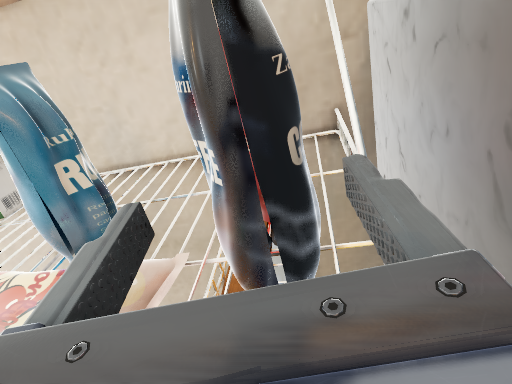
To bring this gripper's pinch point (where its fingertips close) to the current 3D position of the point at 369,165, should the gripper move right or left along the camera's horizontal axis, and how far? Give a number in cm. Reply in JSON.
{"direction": "right", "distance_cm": 5.2}

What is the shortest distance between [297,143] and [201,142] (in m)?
0.06

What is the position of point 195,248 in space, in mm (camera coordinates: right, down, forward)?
(-131, 122, 702)

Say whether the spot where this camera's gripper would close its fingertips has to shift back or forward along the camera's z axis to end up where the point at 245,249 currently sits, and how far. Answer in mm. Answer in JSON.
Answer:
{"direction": "forward", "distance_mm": 46}

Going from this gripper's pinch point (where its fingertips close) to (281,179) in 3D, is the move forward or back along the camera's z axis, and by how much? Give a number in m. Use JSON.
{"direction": "forward", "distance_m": 0.029}

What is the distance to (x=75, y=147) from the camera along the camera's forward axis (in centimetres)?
31.6

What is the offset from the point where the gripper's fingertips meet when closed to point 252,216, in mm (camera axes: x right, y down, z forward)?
(4, 12, 34)

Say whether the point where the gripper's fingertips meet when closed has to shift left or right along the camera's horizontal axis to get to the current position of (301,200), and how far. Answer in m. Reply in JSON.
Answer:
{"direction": "right", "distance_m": 0.034}

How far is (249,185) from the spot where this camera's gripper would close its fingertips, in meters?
0.03

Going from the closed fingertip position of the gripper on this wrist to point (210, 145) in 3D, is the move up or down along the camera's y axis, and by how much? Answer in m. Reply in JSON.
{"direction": "up", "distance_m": 0.028}

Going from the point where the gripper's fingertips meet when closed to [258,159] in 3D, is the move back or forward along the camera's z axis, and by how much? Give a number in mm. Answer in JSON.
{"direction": "forward", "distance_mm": 19}

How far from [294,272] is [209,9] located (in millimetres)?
155

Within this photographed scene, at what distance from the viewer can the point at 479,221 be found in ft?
0.63

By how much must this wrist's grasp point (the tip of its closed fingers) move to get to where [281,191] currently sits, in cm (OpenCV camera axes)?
(2.1, -0.3, 3.1)

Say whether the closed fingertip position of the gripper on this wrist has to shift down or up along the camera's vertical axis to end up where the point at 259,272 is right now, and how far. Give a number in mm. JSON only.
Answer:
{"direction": "down", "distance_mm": 49}

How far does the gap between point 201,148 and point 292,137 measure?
0.195ft

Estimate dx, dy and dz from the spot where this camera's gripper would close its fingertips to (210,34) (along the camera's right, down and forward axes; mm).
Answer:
(-14, -74, -10)

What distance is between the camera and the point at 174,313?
2.64 inches

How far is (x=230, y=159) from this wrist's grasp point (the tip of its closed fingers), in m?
0.03

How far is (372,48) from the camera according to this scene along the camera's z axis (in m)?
0.41
